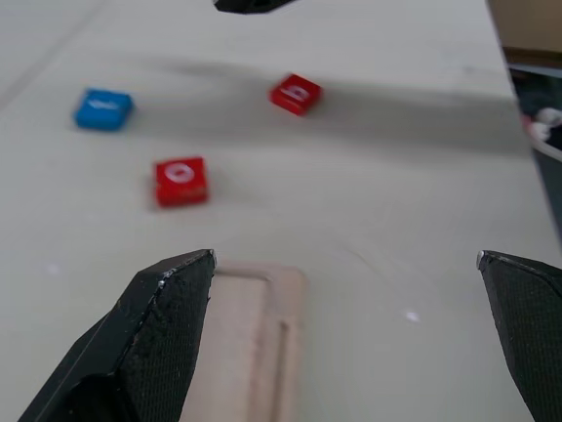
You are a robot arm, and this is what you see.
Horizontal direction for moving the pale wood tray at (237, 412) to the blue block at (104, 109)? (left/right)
left
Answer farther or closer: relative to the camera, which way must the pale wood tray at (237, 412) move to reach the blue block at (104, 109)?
farther
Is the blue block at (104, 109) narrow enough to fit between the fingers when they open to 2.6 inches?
yes
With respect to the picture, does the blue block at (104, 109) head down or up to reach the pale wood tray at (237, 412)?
down
